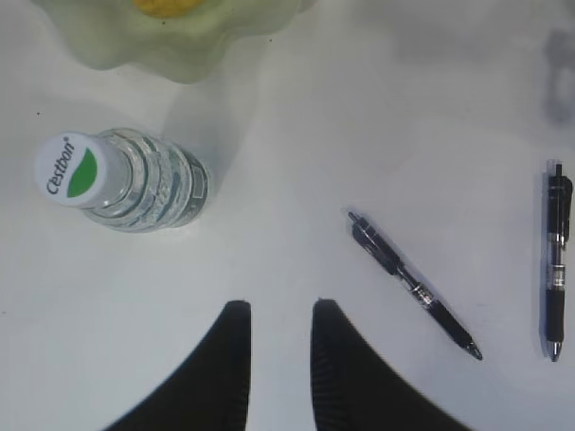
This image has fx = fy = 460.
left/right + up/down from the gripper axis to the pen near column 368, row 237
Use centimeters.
Right 7 centimeters and down 7 centimeters

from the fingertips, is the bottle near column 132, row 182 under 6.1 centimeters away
No

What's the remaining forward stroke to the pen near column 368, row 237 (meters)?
Approx. 0.22 meters

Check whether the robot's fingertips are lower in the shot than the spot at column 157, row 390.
No

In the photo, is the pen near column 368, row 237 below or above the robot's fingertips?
Above

